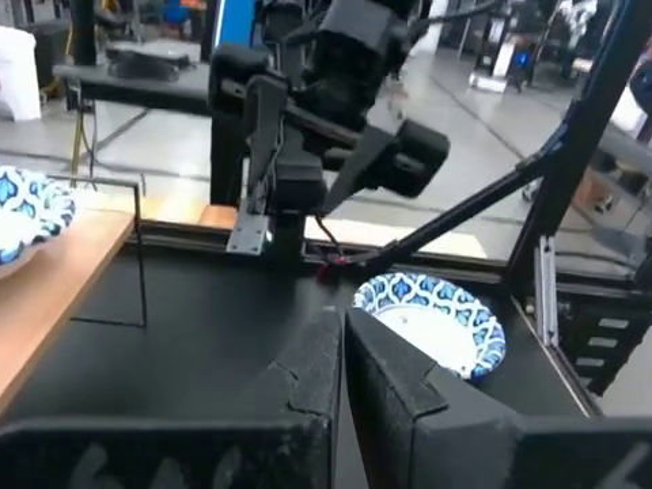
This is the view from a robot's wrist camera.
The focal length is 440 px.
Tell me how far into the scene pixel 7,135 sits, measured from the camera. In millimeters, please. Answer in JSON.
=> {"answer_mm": 2990}
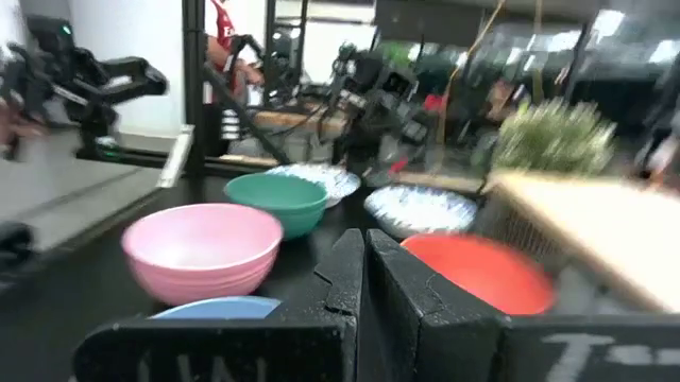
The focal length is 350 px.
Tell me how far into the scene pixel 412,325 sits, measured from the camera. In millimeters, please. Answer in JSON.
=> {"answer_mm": 67}
